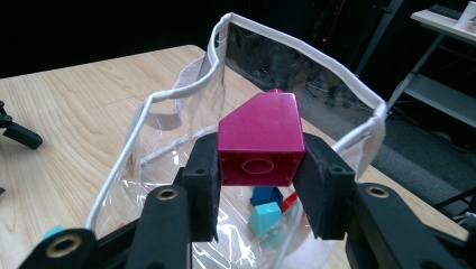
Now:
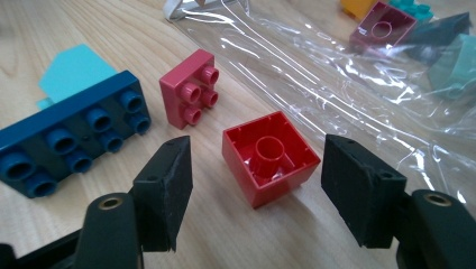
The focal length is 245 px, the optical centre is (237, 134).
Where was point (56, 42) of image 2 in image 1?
[41, 201]
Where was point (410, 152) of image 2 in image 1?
out of view
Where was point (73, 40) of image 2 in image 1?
[52, 199]
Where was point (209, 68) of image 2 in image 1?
hidden
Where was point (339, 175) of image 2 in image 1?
on the gripper
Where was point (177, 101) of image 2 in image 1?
hidden
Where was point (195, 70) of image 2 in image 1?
hidden
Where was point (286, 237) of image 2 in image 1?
out of view
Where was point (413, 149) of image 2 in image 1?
out of view
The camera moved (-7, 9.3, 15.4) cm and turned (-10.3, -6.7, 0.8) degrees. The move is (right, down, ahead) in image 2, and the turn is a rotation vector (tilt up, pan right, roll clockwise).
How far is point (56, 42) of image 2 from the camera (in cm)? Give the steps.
Same point in image 1: (41, 201)
Lens distortion: small
Without the rotation = (41, 201) rotated by (10.3, 6.7, -0.8) degrees = (90, 154)
Disparity in y = 154 - 42 = 112 px
Pixels from centre = 154 - 134 = 20 px
Depth = (focal length * move down - pixels from centre * move ahead) / disparity = (245 * 9.3 - 20 * 15.4) / 112 = (2278.5 - 308) / 112 = 1970.5 / 112 = 17.6 cm
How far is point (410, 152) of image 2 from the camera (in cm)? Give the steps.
Same point in image 1: out of view, so can't triangulate
Depth ~ 13.7 cm
